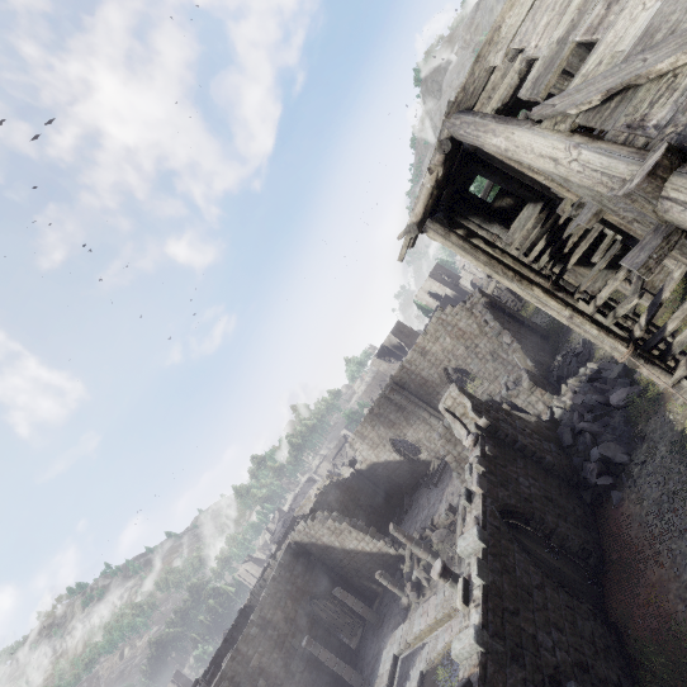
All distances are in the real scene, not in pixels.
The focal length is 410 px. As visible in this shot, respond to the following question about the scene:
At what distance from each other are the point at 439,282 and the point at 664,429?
66.7 metres

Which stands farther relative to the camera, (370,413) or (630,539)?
(370,413)

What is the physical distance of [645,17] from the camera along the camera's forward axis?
462 centimetres

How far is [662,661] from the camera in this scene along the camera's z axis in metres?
8.89

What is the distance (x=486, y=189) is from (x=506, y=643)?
20.1m

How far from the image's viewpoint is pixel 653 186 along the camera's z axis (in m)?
3.74

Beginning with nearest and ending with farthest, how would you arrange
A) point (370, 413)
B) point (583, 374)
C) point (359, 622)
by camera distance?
point (583, 374) < point (359, 622) < point (370, 413)

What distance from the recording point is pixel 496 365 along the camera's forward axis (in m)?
30.1

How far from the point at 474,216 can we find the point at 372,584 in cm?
2595

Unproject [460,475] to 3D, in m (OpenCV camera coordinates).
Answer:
(6.43, 7.19, 23.18)

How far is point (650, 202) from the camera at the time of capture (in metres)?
3.84

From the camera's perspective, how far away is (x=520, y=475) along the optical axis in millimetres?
13916

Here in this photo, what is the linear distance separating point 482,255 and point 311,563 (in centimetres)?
2746

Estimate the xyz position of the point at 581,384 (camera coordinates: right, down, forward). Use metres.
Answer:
(10.46, 1.73, 18.58)

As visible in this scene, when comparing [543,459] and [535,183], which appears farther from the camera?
[543,459]

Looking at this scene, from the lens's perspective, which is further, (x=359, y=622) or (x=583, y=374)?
(x=359, y=622)

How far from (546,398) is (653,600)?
33.3ft

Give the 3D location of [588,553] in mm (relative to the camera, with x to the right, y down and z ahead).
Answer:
(7097, 6024, 12548)

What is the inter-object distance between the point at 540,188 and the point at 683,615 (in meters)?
10.1

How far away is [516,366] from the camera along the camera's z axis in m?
29.7

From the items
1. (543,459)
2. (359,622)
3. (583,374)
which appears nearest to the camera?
(543,459)

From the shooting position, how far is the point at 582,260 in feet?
41.5

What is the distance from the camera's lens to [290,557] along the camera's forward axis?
29342 mm
